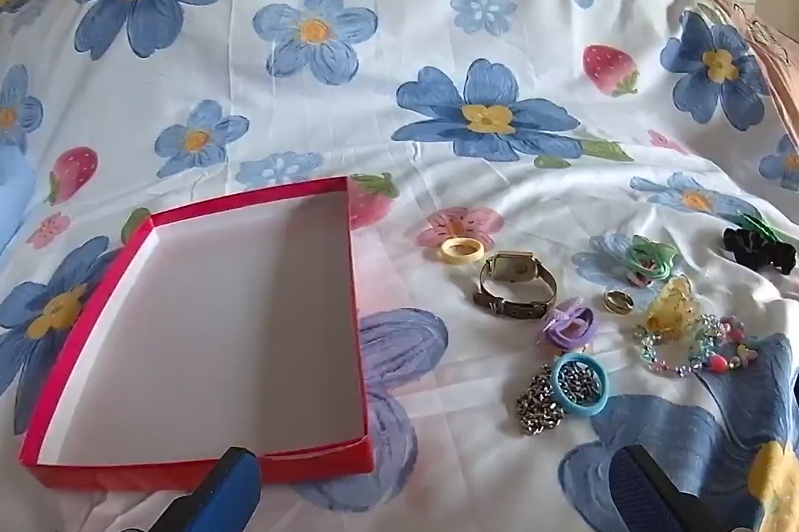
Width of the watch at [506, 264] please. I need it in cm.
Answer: Looks like 6.0 cm.
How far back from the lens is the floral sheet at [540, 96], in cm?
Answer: Around 62.0 cm.
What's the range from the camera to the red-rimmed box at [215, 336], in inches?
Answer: Around 10.2 in.
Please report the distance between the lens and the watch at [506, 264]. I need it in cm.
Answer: Close to 32.2 cm.
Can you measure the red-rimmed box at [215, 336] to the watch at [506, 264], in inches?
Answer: Roughly 8.6 in.
